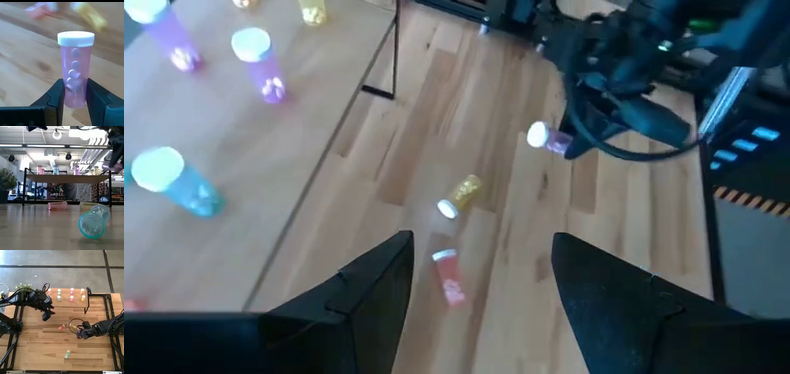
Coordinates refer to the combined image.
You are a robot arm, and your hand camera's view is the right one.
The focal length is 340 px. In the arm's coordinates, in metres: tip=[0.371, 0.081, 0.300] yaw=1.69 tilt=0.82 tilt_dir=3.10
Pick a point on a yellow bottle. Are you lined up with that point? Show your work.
Yellow bottle: pixel (462, 195)
Where the gripper would land if it went straight down: (422, 324)
Error right in the image ≈ 0.044 m
Error up in the image ≈ 0.159 m
Image right, in the arm's axes = (cos(yaw), sin(yaw)) = (cos(1.69), sin(1.69)) = (-0.119, 0.993)
Image up, in the arm's axes = (-sin(yaw), cos(yaw)) = (-0.993, -0.119)
Move = error right · image right + error up · image up = 0.044 · (-0.119, 0.993) + 0.159 · (-0.993, -0.119) = (-0.163, 0.025) m
Target = tip + move = (0.371, 0.081) + (-0.163, 0.025) = (0.208, 0.106) m
Length of the move = √((-0.163)² + 0.025²) = 0.165 m
Lined up (within 0.02 m)? 0.165 ≥ 0.02, so no
